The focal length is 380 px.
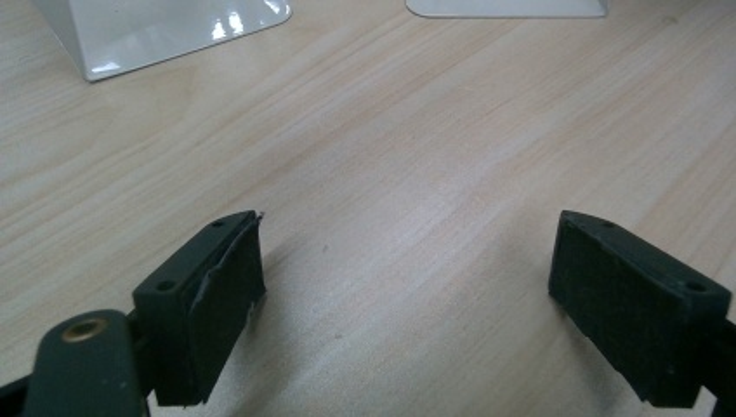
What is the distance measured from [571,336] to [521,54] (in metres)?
0.110

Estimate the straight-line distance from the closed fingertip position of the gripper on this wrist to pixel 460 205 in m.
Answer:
0.022

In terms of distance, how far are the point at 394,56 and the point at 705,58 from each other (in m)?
0.125

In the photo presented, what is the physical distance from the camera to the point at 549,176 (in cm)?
12.3

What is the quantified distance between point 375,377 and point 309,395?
17mm

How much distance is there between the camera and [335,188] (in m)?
0.121

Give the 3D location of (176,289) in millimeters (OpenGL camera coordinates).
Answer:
(-30, -12, -58)

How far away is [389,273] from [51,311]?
93mm

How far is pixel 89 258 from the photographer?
10.9cm

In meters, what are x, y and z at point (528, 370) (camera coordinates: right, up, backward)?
(0.041, -0.041, -0.095)

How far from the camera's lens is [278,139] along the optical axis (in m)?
0.130

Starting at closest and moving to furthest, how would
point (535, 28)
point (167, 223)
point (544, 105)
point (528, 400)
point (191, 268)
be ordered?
point (191, 268)
point (528, 400)
point (167, 223)
point (544, 105)
point (535, 28)

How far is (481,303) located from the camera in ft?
0.339

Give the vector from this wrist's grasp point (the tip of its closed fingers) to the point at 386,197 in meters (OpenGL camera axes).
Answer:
(-0.004, 0.011, -0.006)

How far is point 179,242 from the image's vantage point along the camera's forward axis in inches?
4.35

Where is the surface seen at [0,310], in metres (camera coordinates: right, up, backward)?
(-0.099, -0.027, -0.101)

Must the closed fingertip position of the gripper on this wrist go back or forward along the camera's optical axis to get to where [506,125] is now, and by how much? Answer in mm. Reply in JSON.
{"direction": "forward", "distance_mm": 20}

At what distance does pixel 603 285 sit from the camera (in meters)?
0.073

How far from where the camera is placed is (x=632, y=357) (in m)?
0.067

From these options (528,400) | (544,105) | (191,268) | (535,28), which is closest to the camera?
(191,268)

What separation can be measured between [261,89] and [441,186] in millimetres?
77

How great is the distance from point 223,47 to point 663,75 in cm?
17.5

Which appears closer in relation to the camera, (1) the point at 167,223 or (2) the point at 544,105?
(1) the point at 167,223

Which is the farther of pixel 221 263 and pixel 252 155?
pixel 252 155

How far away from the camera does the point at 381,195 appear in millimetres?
120

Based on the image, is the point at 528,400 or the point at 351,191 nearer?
the point at 528,400

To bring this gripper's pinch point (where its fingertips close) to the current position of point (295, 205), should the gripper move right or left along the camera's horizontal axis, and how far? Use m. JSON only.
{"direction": "left", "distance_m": 0.032}
